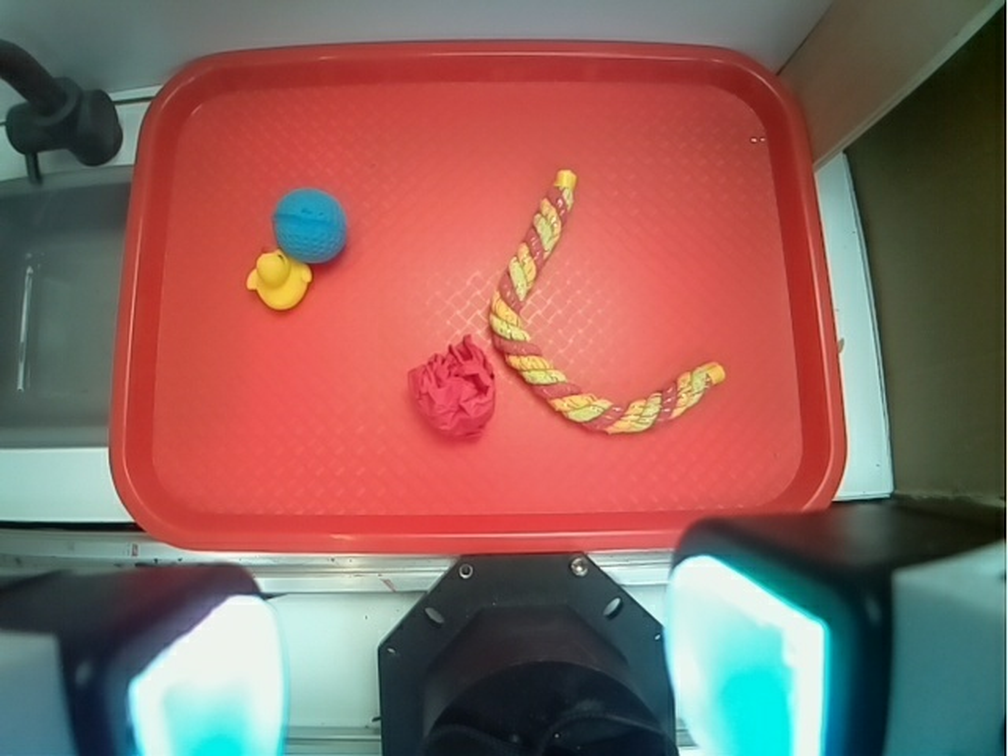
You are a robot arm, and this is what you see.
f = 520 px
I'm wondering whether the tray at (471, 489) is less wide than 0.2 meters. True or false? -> false
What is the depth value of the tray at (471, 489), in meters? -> about 0.278 meters
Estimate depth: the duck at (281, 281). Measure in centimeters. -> about 27.7 centimeters
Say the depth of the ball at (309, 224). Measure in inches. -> about 10.4 inches
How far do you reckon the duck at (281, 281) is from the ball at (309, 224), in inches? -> about 1.4 inches
